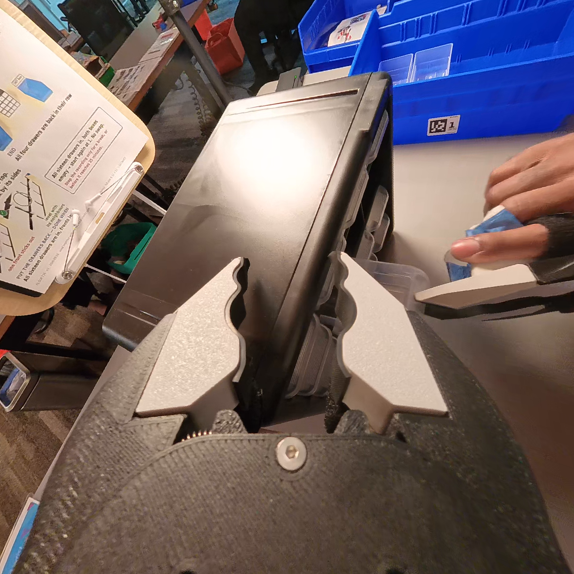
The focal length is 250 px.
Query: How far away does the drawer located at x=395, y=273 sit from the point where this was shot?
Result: Around 21.7 cm.
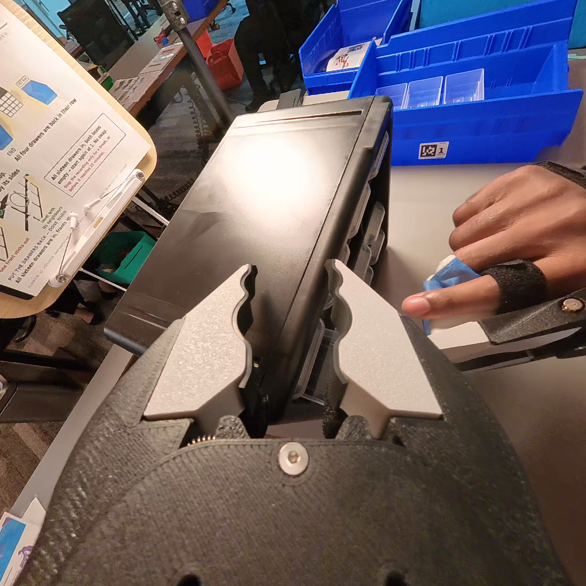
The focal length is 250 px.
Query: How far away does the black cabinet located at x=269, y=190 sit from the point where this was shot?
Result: Around 19.7 cm.
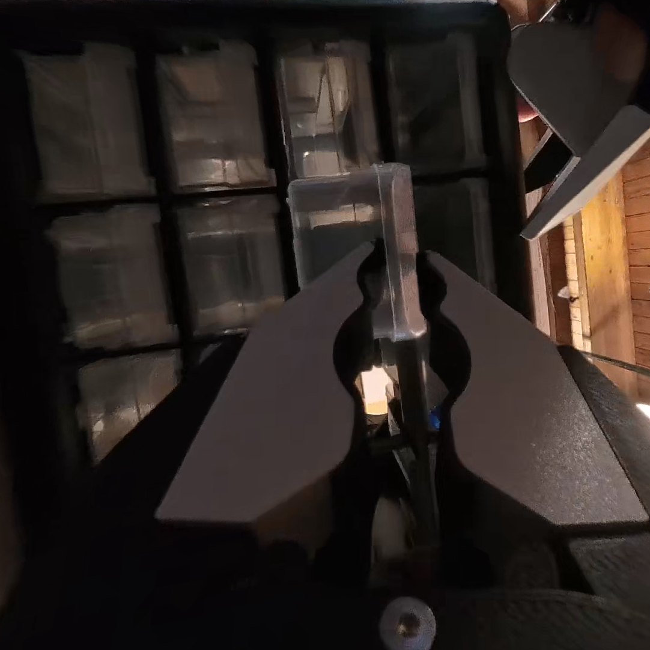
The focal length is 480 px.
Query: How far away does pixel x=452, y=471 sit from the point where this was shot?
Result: Around 7.1 cm.
